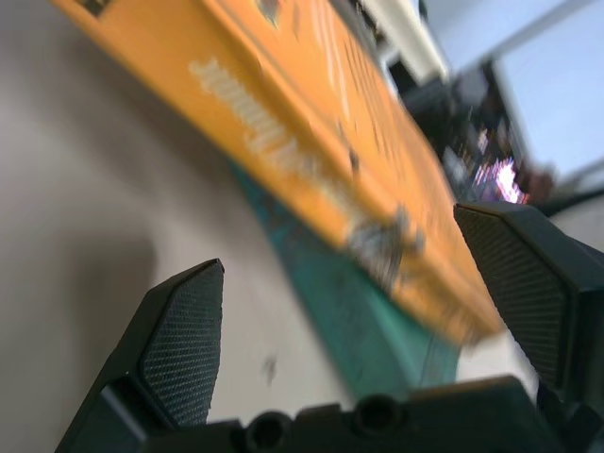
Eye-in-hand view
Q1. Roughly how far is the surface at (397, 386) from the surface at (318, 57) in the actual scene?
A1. 14.7 cm

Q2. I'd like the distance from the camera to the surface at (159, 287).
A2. 8.5 cm

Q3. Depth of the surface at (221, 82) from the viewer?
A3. 8.8 cm

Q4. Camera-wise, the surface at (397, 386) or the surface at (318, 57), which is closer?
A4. the surface at (318, 57)

